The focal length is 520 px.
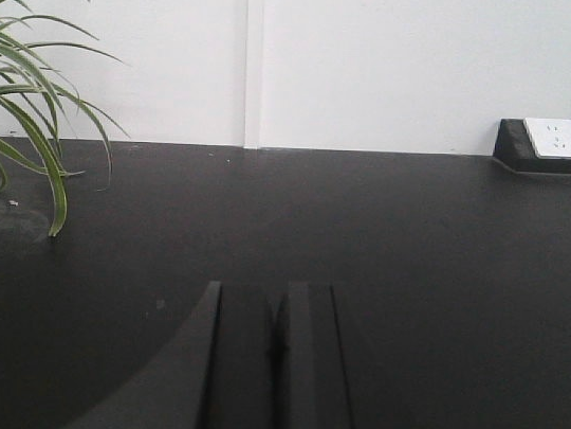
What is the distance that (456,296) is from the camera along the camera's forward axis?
0.49m

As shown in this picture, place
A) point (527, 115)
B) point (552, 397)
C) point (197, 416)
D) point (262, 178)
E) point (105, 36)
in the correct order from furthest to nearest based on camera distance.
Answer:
point (527, 115) → point (105, 36) → point (262, 178) → point (552, 397) → point (197, 416)

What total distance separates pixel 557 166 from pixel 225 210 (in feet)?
1.81

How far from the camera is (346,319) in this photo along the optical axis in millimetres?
104

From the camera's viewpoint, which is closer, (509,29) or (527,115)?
(509,29)

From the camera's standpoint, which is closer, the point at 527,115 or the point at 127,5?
the point at 127,5

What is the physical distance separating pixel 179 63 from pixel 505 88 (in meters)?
0.54

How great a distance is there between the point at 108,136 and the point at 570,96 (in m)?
0.78

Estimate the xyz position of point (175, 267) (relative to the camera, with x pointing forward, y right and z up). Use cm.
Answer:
(50.0, -10.5, -5.0)

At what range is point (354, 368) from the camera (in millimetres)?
89

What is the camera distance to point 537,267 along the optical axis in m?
0.55

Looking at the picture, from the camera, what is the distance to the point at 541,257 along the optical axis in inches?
22.23

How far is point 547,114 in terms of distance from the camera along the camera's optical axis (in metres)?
0.90

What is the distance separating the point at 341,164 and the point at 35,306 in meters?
0.51

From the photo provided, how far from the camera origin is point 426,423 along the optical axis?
0.34 meters

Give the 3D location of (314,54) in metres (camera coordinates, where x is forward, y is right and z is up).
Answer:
(0.835, 0.047, 0.259)

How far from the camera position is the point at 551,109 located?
89.6 centimetres

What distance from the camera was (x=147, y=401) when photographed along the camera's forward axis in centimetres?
7.6

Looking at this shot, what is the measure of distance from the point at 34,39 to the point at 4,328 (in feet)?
1.81

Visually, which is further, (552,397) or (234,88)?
(234,88)

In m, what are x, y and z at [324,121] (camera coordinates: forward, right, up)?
(0.879, 0.065, 0.158)

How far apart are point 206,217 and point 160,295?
0.552 feet

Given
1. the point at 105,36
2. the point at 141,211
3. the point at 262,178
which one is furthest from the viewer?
the point at 105,36
